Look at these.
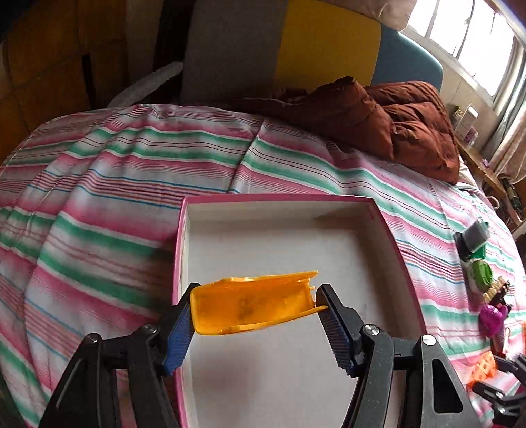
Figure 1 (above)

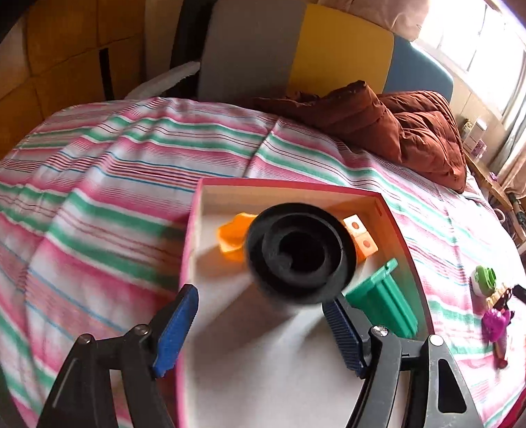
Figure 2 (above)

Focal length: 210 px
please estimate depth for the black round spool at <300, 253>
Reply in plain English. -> 11.6 cm.
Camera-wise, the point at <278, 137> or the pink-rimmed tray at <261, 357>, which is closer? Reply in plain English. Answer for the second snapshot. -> It looks like the pink-rimmed tray at <261, 357> is nearer.
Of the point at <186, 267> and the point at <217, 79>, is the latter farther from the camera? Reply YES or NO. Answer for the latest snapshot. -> YES
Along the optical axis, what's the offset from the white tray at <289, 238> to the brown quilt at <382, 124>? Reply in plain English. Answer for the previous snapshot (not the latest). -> Around 9.6 cm deeper.
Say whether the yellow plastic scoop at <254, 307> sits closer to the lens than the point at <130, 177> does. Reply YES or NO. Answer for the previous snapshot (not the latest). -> YES
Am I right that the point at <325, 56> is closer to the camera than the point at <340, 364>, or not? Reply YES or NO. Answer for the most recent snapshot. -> NO
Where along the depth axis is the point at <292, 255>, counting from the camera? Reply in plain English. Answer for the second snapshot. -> 11.5 cm from the camera.
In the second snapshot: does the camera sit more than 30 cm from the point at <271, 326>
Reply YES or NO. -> NO
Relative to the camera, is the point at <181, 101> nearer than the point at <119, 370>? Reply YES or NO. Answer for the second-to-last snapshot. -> NO
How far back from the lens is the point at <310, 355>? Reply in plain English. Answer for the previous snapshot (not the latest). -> 12.8 cm.
